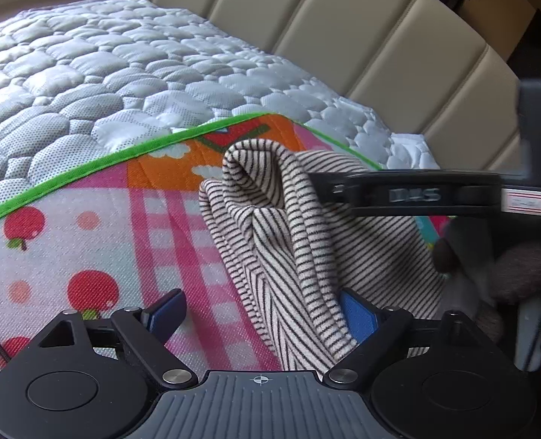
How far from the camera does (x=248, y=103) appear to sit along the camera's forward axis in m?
0.345

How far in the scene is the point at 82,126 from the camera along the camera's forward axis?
0.198m

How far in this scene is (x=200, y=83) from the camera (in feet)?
1.078

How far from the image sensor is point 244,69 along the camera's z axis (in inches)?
16.17

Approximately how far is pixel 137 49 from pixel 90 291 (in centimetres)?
35.0

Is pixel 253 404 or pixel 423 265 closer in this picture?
pixel 253 404

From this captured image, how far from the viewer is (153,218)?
17.4 centimetres

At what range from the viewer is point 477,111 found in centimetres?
46.1

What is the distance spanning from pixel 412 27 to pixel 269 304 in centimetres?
59.0

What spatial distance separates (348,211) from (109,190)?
155 mm

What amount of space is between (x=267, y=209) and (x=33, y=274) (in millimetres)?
136

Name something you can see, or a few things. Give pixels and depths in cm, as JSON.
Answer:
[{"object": "colourful play mat", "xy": [108, 223], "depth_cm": 15.6}]

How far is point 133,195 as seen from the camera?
177mm

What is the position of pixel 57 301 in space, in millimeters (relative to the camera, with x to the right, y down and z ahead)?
(-112, 43, 113)

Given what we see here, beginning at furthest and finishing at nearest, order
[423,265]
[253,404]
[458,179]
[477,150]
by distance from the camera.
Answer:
[477,150], [423,265], [458,179], [253,404]

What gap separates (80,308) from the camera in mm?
118

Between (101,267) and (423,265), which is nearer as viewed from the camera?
(101,267)

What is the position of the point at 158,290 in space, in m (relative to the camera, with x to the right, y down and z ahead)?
(-0.062, 0.039, 0.146)
